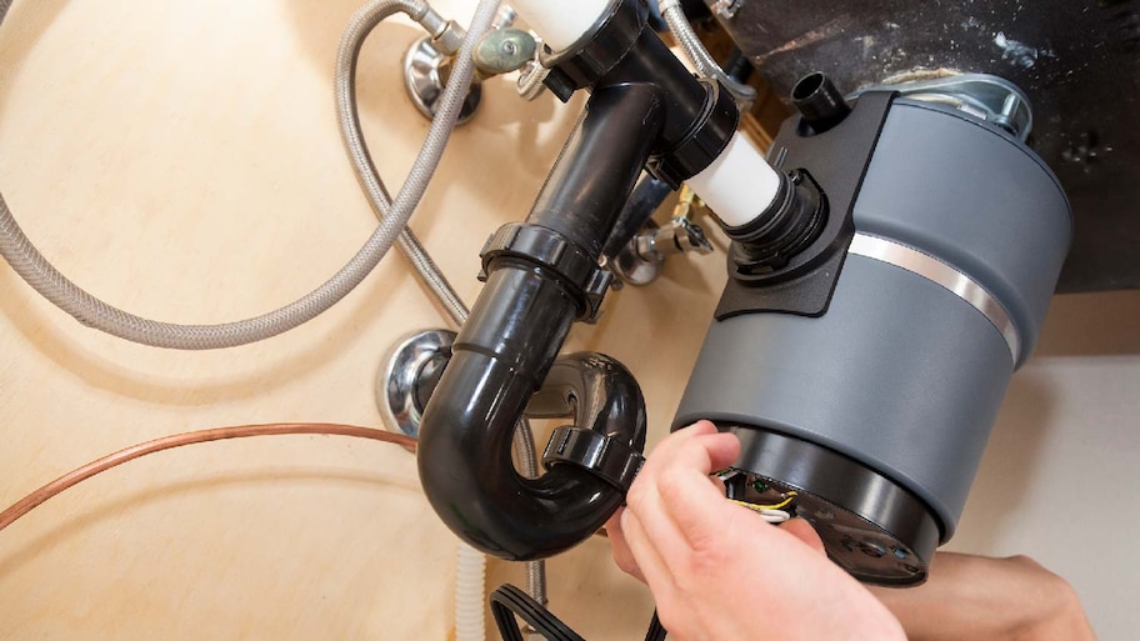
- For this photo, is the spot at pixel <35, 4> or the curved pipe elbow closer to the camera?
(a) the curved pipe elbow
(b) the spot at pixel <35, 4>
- a
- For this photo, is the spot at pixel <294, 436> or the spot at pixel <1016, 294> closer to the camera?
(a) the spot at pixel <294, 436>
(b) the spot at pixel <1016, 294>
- b
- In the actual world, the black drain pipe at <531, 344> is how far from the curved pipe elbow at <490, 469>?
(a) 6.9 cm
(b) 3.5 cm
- a
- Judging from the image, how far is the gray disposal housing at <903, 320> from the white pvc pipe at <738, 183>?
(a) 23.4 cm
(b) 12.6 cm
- b
